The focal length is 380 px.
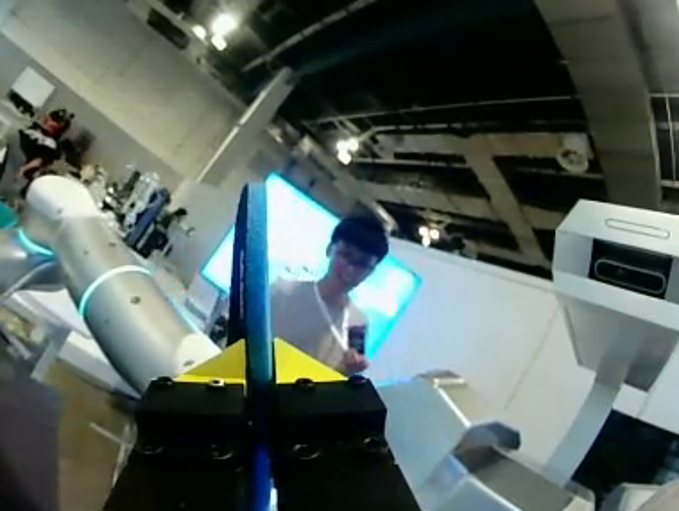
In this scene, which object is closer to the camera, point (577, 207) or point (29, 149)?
point (577, 207)

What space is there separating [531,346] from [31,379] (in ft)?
8.08

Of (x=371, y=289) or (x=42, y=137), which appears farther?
(x=42, y=137)

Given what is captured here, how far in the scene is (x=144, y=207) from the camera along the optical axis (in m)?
4.34

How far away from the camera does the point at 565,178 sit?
4763 millimetres

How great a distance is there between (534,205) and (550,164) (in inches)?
37.91

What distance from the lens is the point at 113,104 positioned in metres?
5.66

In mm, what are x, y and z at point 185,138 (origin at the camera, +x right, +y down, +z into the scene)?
(-2896, -2184, 6516)

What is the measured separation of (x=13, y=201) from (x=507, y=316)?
475.0 cm

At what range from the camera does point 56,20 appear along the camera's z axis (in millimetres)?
4660

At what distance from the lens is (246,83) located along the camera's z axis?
6.76m

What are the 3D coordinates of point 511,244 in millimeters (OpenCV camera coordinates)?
(3279, -93, 6694)

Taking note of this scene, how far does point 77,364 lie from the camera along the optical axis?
6.496 feet

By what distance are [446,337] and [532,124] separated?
3.37 m

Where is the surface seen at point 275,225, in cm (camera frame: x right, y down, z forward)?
(-32.9, -15.5, 192.1)

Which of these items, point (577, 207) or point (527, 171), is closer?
point (577, 207)

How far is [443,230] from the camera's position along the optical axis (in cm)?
745.0

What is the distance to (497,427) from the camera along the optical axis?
467mm

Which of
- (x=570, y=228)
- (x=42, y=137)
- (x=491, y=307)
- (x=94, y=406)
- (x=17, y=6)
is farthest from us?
(x=17, y=6)

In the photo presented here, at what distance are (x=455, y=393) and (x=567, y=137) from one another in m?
4.97

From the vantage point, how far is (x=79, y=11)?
489.4 centimetres

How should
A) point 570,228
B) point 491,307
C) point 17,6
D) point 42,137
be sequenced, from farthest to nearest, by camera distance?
point 17,6, point 42,137, point 491,307, point 570,228

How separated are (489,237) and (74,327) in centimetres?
687.7
